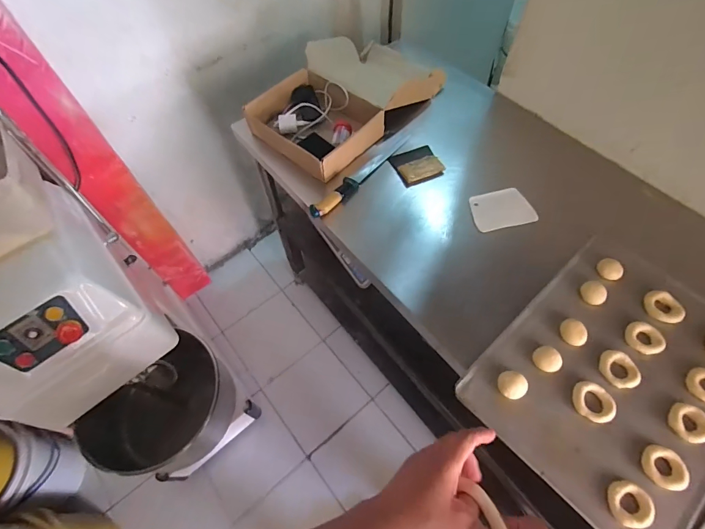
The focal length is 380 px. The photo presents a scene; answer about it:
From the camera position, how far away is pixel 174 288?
4.989ft

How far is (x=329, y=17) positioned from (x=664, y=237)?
3.678 feet

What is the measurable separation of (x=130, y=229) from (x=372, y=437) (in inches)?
42.80

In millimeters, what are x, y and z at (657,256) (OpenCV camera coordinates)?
(645, -16, 800)

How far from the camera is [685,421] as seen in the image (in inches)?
22.39

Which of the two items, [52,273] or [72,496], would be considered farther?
[72,496]

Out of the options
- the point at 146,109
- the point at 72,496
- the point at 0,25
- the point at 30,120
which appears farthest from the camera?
the point at 72,496

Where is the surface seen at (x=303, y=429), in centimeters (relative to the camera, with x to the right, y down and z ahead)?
(-17.6, 59.3, 134.7)

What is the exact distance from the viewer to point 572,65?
1014mm

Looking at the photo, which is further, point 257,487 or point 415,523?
point 257,487

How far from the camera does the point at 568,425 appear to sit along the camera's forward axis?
1.901 ft

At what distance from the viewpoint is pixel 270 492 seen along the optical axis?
124.1 centimetres

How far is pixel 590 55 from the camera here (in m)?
0.976

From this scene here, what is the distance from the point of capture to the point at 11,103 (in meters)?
0.868

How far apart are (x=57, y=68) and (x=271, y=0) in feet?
1.847

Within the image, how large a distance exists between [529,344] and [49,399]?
3.019ft

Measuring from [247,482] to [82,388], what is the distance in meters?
0.691

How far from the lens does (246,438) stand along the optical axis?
51.24 inches

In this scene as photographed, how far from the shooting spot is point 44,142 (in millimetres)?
961

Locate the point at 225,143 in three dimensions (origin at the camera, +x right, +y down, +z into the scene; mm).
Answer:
(-467, -443, 1381)

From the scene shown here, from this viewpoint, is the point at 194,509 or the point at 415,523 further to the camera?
the point at 194,509

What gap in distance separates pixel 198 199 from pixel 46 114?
573 millimetres

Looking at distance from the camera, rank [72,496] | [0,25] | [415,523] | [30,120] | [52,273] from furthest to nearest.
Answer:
[72,496] → [30,120] → [0,25] → [52,273] → [415,523]
